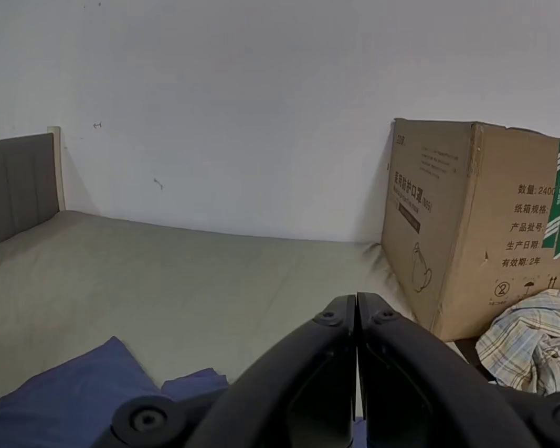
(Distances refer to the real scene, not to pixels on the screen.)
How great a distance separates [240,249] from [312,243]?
0.880ft

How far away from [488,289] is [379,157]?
2.185 ft

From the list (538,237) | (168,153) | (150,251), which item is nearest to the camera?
(538,237)

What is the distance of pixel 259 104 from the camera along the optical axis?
40.67 inches

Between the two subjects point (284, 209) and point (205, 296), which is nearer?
point (205, 296)

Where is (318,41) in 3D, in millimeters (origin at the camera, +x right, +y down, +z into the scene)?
(109, -650, 927)

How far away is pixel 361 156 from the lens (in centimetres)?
105.1

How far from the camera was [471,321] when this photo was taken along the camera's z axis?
21.91 inches

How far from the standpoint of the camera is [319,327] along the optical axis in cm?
8.9

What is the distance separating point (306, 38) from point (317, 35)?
0.130 ft

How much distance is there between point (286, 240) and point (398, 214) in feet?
1.43

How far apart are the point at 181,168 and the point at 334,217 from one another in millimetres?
631

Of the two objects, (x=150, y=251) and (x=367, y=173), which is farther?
(x=367, y=173)

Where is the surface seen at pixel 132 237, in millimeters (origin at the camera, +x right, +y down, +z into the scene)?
(-564, 69, 1077)

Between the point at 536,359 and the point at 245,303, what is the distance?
26.14 inches

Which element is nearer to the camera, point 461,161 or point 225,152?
point 461,161

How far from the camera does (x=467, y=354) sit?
20.66 inches

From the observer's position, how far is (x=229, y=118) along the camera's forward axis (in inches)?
41.87

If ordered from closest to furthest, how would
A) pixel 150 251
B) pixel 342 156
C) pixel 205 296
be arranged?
pixel 205 296 → pixel 150 251 → pixel 342 156

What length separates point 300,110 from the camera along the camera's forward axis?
40.21 inches

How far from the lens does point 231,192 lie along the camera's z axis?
1.16 m

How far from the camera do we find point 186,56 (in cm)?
100.5

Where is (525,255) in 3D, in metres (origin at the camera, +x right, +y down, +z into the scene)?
(0.507, 0.093, 0.485)
